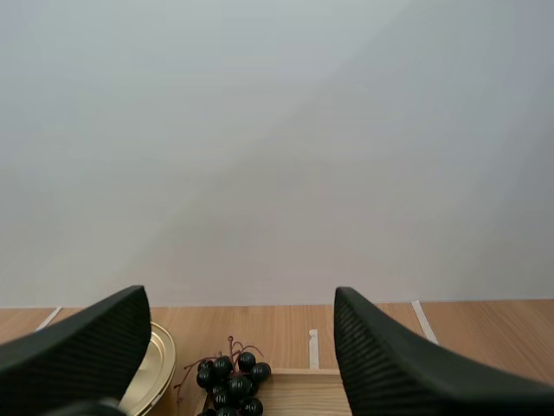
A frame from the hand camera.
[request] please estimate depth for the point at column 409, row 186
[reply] Approximately 45.2 cm.
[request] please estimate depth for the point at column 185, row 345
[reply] Approximately 48.6 cm.
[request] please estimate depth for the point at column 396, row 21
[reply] Approximately 37.4 cm.
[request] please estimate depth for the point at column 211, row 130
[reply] Approximately 44.0 cm.
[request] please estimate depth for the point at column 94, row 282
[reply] Approximately 56.0 cm.
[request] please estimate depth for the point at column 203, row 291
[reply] Approximately 55.1 cm.
